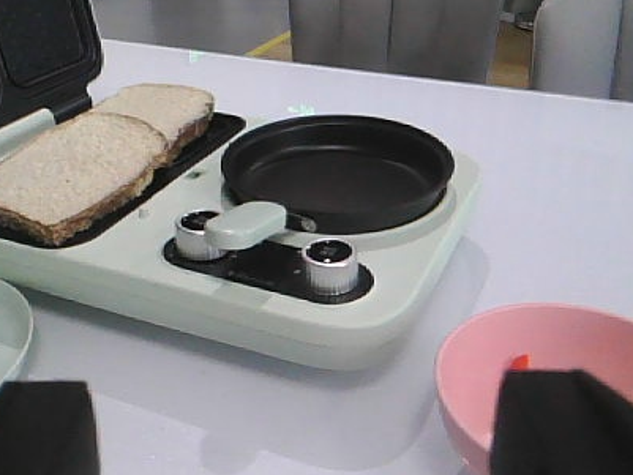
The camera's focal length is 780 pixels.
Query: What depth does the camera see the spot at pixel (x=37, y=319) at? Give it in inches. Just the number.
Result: 20.1
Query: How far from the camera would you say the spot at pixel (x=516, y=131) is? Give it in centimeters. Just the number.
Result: 79.2
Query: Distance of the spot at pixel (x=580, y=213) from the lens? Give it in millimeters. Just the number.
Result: 642
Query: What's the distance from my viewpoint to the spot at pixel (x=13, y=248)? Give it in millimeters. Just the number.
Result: 484
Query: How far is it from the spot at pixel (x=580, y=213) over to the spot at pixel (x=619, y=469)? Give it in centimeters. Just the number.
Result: 58.9
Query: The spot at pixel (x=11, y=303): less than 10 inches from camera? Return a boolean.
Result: false
